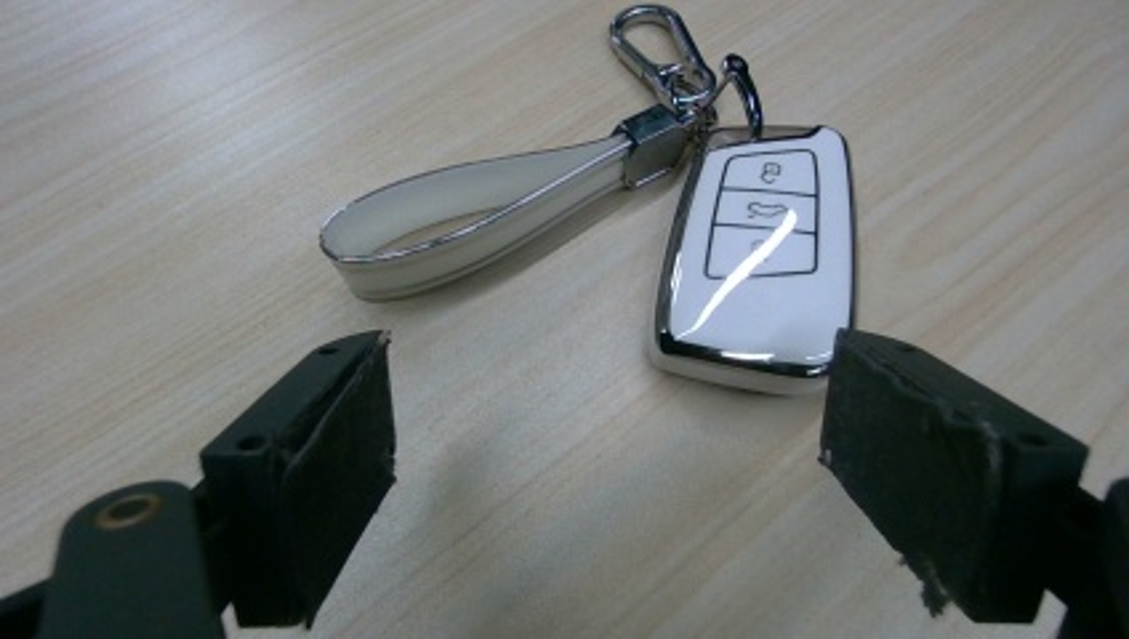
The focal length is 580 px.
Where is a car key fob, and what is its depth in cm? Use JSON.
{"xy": [754, 307], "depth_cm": 11.6}
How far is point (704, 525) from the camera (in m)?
0.11
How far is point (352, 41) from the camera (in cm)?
17.9
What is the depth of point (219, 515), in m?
0.06
